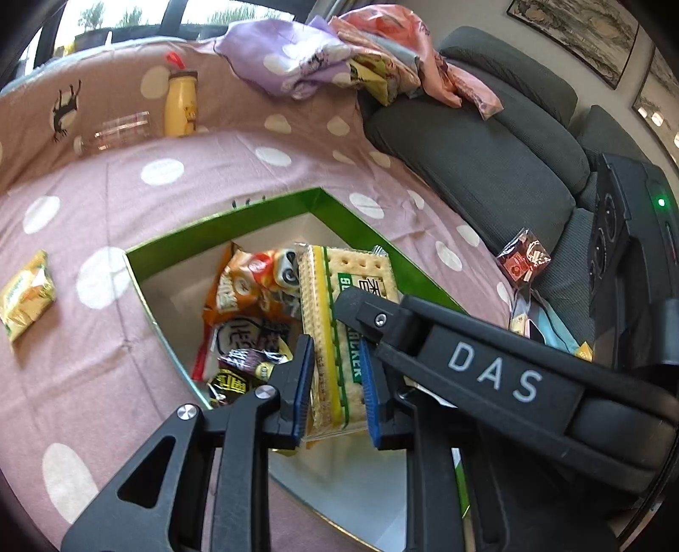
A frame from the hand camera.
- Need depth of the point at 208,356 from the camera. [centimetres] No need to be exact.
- 17 cm.
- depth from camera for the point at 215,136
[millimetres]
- Somewhere near 393 mm.
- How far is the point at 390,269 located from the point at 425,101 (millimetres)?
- Roughly 739 mm.
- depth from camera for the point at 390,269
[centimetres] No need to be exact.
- Its depth is about 16 cm.
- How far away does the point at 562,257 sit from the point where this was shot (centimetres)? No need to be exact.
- It's roughly 52 cm from the lens.
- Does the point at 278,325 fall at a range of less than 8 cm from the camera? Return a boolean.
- False
